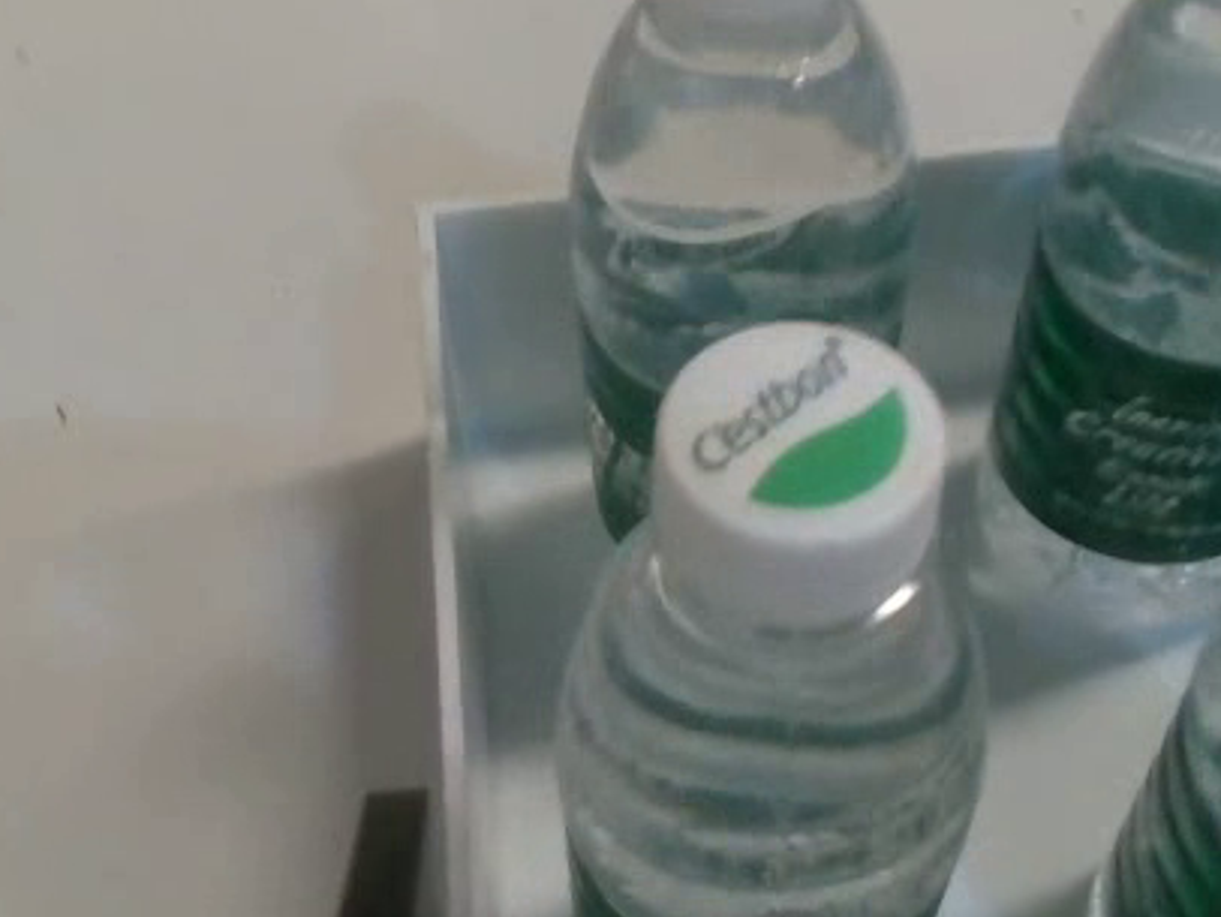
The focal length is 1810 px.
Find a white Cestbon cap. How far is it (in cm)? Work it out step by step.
Position in the image: (798, 437)
Edges: (785, 625), (812, 325)
Apparent span = sqrt((812 - 785)^2 + (625 - 325)^2) = 301 px
Real span: about 3.4 cm
Distance from the camera = focal length * real span / apparent span = 1810 * 3.4 / 301 = 20.4 cm
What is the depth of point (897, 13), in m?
0.51
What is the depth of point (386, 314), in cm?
46.3
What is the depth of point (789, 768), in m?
0.22
